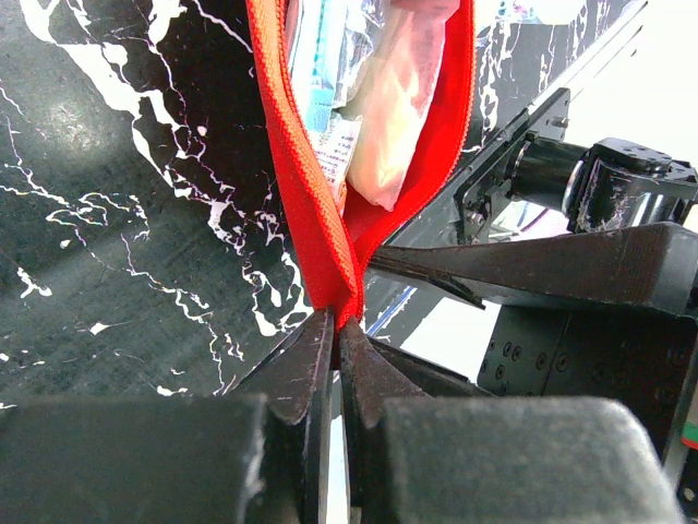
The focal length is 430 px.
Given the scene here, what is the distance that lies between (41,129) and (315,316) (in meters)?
0.115

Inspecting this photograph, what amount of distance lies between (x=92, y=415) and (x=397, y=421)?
24 millimetres

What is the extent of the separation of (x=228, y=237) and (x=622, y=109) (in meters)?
0.639

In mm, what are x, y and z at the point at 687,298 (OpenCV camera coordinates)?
(83, 8, 102)

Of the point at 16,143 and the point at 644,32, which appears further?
the point at 644,32

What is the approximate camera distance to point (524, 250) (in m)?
0.137

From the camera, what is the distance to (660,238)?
10.4 cm

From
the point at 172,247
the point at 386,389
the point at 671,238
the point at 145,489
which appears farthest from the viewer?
the point at 172,247

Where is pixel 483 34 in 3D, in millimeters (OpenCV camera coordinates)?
(103, -167, 306)

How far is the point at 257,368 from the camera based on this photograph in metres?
0.284

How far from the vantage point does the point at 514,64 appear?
35.5 cm

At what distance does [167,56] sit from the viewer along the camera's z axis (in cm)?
16.5

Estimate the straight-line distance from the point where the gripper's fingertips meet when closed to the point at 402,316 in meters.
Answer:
0.243

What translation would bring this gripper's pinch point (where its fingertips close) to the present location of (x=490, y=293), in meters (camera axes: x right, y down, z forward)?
(0.057, -0.009, 0.008)

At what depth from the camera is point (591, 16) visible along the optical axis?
0.426 m

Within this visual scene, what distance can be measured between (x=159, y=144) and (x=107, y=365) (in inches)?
4.13

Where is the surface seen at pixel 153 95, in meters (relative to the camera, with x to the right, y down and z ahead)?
(-0.074, -0.067, 0.167)

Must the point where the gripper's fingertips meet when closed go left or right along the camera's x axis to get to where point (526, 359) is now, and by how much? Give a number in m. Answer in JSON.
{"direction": "right", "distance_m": 0.071}

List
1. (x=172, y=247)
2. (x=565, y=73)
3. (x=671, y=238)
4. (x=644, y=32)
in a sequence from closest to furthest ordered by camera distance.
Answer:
(x=671, y=238)
(x=172, y=247)
(x=565, y=73)
(x=644, y=32)

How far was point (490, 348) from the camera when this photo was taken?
18.6cm

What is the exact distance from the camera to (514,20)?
289mm

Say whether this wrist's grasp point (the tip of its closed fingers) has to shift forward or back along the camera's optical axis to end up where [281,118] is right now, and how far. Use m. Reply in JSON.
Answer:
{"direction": "back", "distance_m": 0.031}

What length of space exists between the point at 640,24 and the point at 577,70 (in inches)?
6.99

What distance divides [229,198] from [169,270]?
0.147 feet

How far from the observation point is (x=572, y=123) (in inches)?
19.82

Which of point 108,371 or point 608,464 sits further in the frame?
point 108,371

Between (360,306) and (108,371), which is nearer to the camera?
(360,306)
